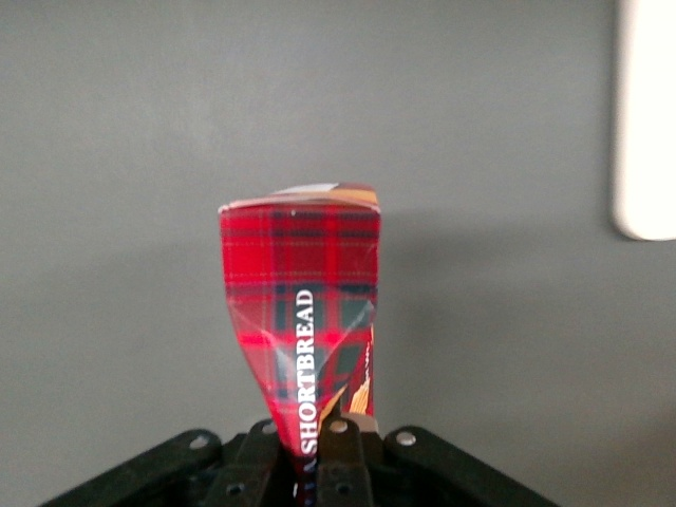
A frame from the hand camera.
1. Is it the box at x=301, y=327 or the spot at pixel x=116, y=47 that's closer to the camera?
[a] the spot at pixel x=116, y=47
[b] the box at x=301, y=327
b
2. Quick one: depth of the spot at pixel x=277, y=120?
[a] 352 mm
[b] 577 mm
a
3. please estimate depth for the spot at pixel x=376, y=77
[a] 544 mm
[b] 223 mm
[c] 850 mm
[d] 348 mm
d
4. The spot at pixel x=376, y=77 and the box at x=301, y=327: distance?
[a] 529 mm
[b] 297 mm
b
5. how far the spot at pixel x=63, y=230 from the spot at pixel x=416, y=373
[a] 528 mm
[b] 357 mm
[c] 780 mm
b
6. Work out how far the spot at pixel x=63, y=230 is from the camera's viewpoint.
[a] 365 mm
[b] 88 mm
[c] 179 mm
[d] 43 mm
a
